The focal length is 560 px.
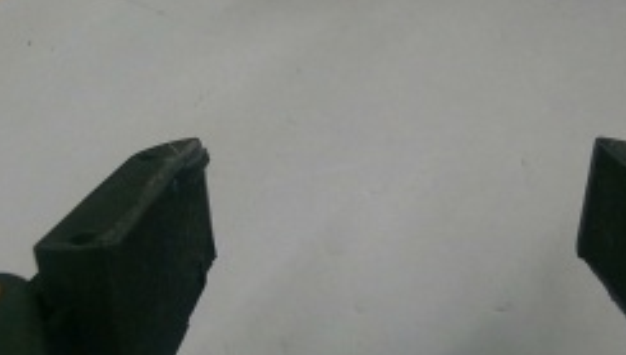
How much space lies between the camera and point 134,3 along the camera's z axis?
13.25 inches

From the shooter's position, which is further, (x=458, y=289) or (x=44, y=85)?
(x=44, y=85)

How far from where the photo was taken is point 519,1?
0.252 metres

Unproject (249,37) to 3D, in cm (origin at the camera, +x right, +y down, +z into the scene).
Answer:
(-3.1, -7.0, 28.8)

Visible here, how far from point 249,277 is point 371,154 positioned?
68mm

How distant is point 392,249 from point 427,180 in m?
0.032

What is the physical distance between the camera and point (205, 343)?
181mm

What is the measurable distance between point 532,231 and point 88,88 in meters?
0.227

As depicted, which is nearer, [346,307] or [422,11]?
[346,307]

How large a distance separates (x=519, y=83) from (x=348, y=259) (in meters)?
0.103

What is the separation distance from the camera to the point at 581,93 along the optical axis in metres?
0.211

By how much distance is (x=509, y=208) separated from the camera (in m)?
0.190

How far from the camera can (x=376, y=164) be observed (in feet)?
0.711

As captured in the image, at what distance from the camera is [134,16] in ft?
1.074

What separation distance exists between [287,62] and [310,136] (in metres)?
0.051

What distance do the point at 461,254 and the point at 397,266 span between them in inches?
0.88

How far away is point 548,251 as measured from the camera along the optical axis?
0.176 m

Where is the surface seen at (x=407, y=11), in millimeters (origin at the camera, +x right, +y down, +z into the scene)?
(46, -79, 268)

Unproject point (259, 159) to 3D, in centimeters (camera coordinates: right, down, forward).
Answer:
(-2.1, -0.7, 23.4)

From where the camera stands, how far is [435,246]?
188mm
